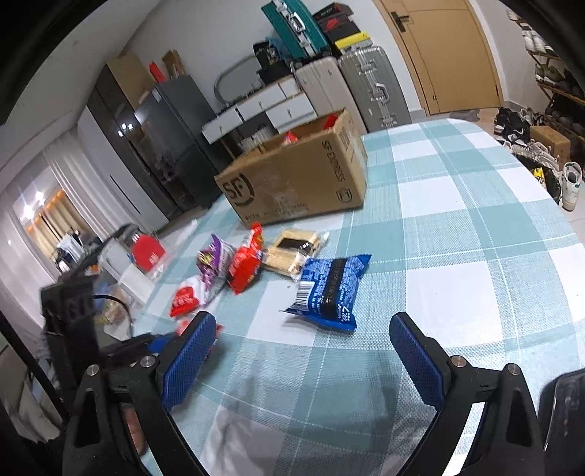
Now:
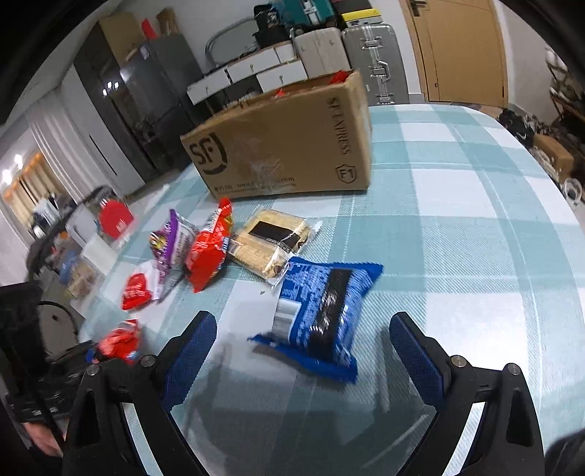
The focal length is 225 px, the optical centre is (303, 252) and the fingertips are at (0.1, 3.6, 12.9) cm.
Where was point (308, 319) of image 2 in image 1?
[319, 290]
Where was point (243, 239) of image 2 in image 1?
[272, 251]
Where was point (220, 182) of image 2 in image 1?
[249, 212]
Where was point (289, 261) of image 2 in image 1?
[307, 260]
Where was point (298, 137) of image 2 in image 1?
[306, 172]
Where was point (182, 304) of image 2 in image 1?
[225, 305]
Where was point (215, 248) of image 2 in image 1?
[252, 257]
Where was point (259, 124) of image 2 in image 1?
[276, 164]
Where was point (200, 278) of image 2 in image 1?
[240, 282]
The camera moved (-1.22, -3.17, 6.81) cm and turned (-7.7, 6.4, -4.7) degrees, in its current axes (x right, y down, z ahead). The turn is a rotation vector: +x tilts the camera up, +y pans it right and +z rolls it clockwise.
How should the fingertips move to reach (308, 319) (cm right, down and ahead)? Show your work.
Match in image 1: (319, 290)
Lens distortion: small
Without the rotation = (319, 290) rotated by (7.7, -6.4, 4.7) degrees = (292, 260)
Shift in y = 260 - 319 = -59 px
Pixels from centre = 260 - 252 = 8 px
Depth = (focal length * move down - pixels from centre * move ahead) / shift = (225 * (-3.17) - 8 * 6.81) / (-59) = (-713.25 - 54.48) / (-59) = -767.73 / (-59) = 13.0 cm
Right of the camera = (x - centre x) * depth / focal length = (308 - 303) * 13.0 / 225 = 0.3 cm
Down from the camera = (y - centre y) * depth / focal length = (319 - 252) * 13.0 / 225 = 3.9 cm
Offset = (right, down, depth) - fingertips = (0.3, 3.9, 13.0) - (0.1, 3.6, 12.9) = (0.2, 0.3, 0.1) cm
Would the fingertips close on that exact spot? yes
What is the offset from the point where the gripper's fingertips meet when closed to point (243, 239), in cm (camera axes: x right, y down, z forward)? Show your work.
Match in image 1: (272, 251)
Lens distortion: small
Without the rotation = (272, 251) rotated by (7.7, -6.4, 4.7) degrees = (247, 217)
Shift in y = 217 - 239 = -22 px
Pixels from centre = 217 - 252 = -35 px
Depth = (focal length * move down - pixels from centre * move ahead) / shift = (225 * (-3.17) - (-35) * 6.81) / (-22) = (-713.25 - (-238.35)) / (-22) = -474.9 / (-22) = 21.6 cm
Right of the camera = (x - centre x) * depth / focal length = (243 - 303) * 21.6 / 225 = -5.8 cm
Down from the camera = (y - centre y) * depth / focal length = (239 - 252) * 21.6 / 225 = -1.2 cm
Offset = (right, down, depth) - fingertips = (-5.8, -1.2, 21.6) - (0.1, 3.6, 12.9) = (-5.9, -4.8, 8.7) cm
Would the fingertips close on that exact spot? no
